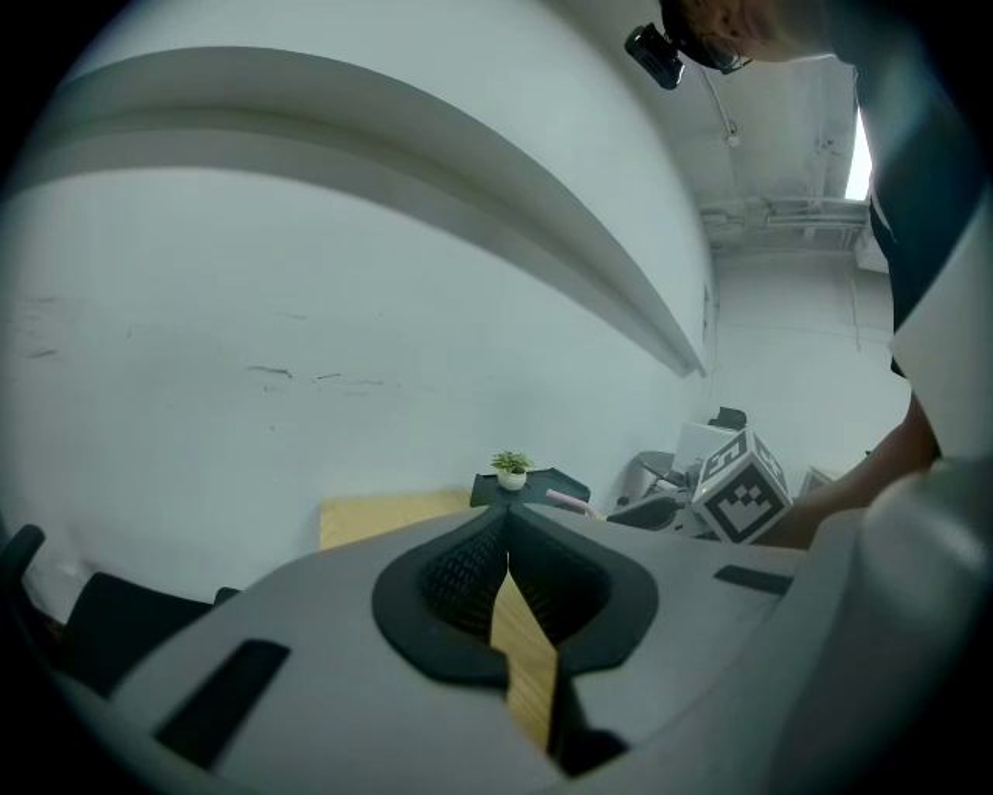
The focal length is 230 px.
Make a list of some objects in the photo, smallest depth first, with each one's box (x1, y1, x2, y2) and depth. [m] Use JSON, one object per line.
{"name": "black tray", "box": [470, 467, 591, 514], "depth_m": 0.462}
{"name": "green potted plant", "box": [492, 452, 534, 491], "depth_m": 0.470}

